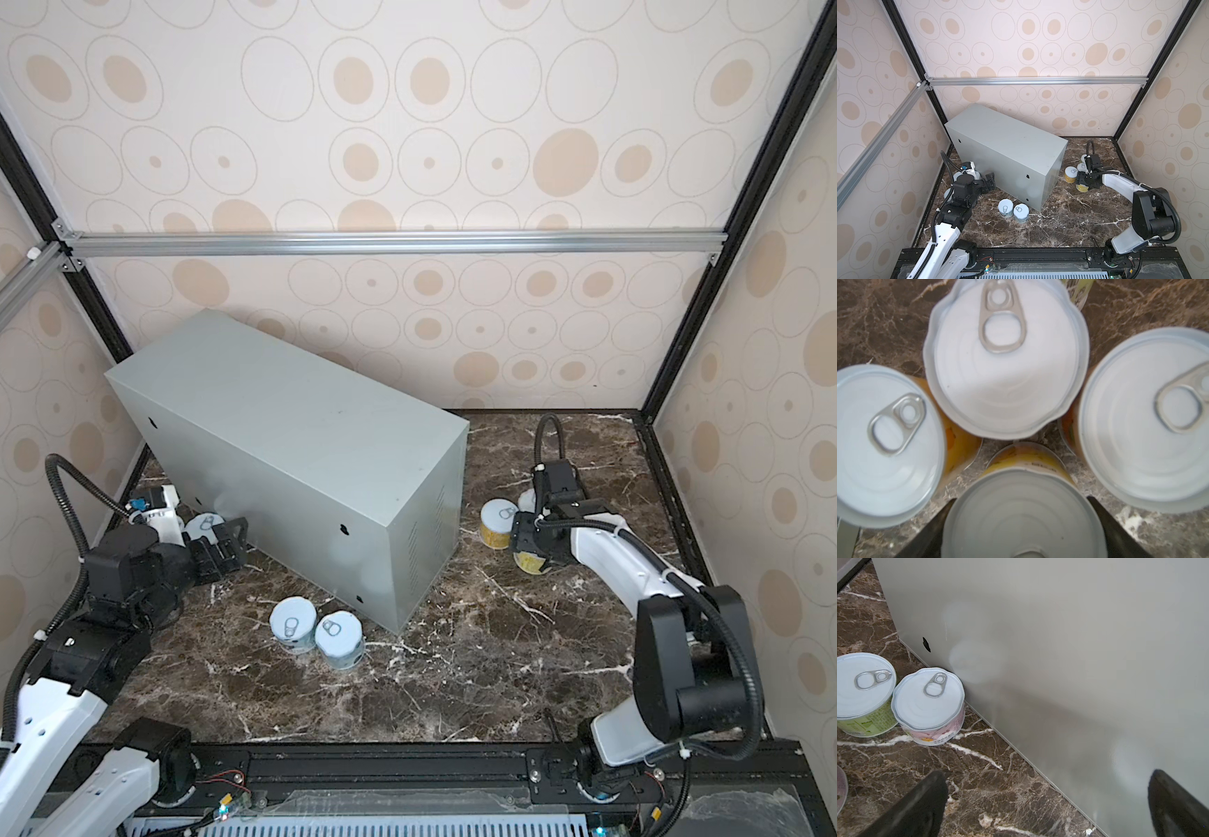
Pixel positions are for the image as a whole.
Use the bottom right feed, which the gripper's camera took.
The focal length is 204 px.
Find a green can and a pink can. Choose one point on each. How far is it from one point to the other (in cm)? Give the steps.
Green can: at (850, 693), depth ≈ 21.5 cm
Pink can: at (929, 702), depth ≈ 23.6 cm
Gap across the image ≈ 7.3 cm
Depth gap = 23.6 − 21.5 = 2.1 cm
Total distance = √(gap across the image² + depth gap²) = √(7.3² + 2.1²) = 7.6 cm
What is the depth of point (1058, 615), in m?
0.117
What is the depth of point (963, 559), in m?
0.136
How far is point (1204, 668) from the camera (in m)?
0.087
